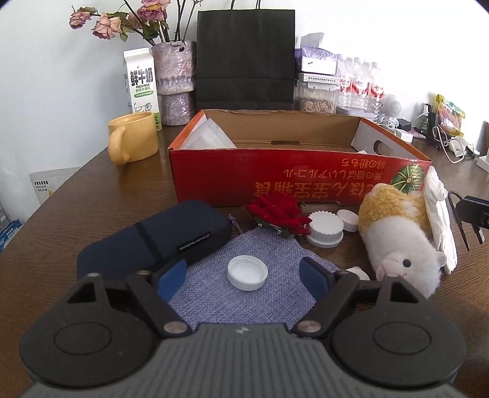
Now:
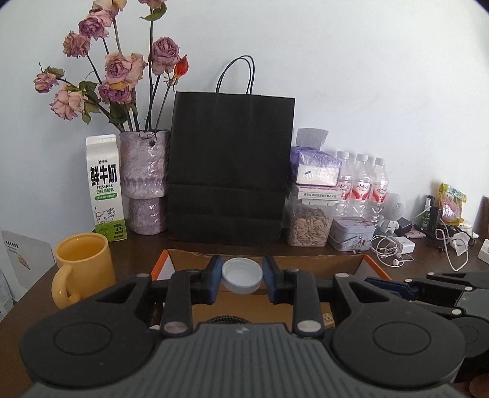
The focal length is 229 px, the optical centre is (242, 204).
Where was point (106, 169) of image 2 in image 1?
[144, 72]
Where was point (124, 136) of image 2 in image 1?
[156, 48]
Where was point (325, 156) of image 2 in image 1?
[324, 51]
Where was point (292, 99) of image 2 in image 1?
[293, 11]
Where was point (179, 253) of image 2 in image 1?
[213, 111]
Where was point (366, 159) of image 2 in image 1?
[362, 62]
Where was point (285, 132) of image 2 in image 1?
[290, 35]
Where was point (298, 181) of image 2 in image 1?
[303, 69]
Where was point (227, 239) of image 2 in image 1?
hidden
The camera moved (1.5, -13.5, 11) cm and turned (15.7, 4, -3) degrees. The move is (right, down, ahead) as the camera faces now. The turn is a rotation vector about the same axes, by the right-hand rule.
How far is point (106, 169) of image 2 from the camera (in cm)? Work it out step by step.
Match in image 1: (144, 72)
Lens distortion: too large to triangulate
Estimated depth ≈ 40.5 cm
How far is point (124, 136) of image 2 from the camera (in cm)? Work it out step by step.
Match in image 1: (156, 48)
Lens distortion: too large to triangulate
Estimated depth ≈ 42.4 cm
